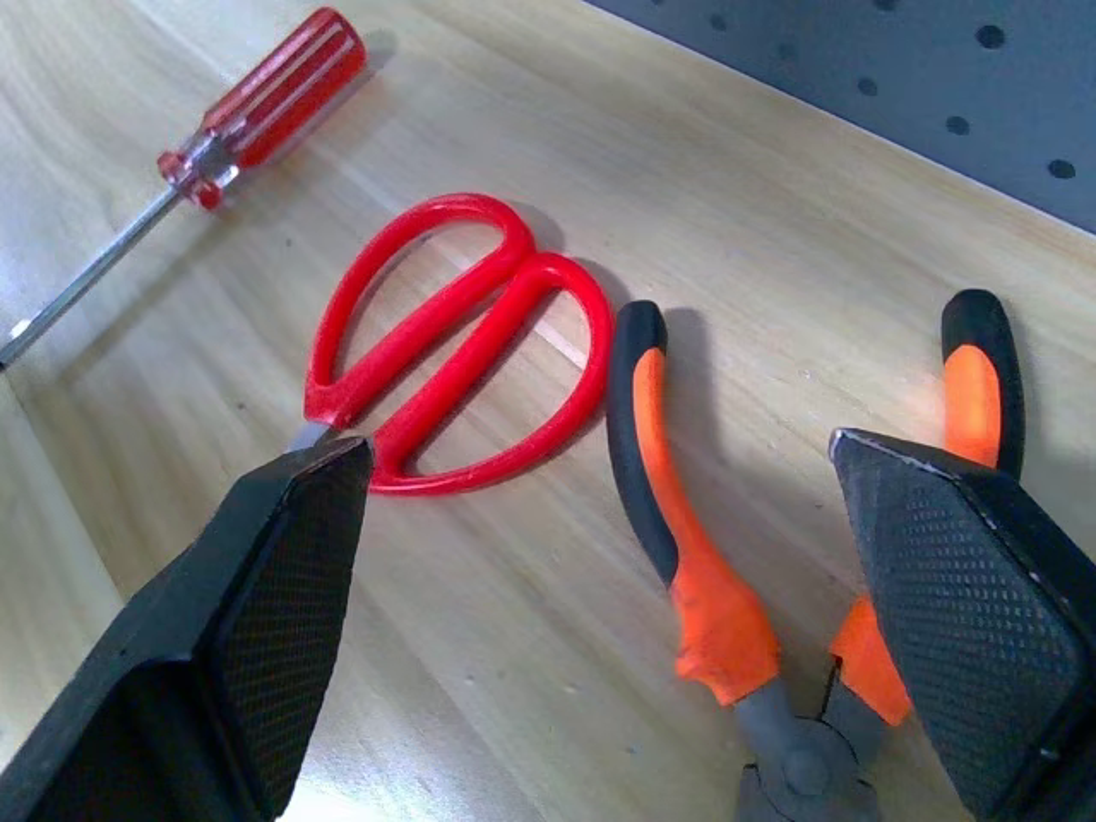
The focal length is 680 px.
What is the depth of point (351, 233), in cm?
21.8
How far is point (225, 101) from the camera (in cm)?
24.2
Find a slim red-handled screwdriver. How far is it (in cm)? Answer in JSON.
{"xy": [298, 77], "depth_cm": 24.1}
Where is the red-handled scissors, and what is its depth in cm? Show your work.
Location: (526, 274)
Endpoints: (390, 492), (529, 230)
Size in the image = √((529 - 390)² + (492 - 230)²) = 297 px
Actual size ≈ 8.1 cm
Distance = focal length · actual size / size in the image = 680 · 8.1 / 297 = 18.5 cm
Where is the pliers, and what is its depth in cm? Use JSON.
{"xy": [805, 778], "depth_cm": 12.1}
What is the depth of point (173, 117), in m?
0.27
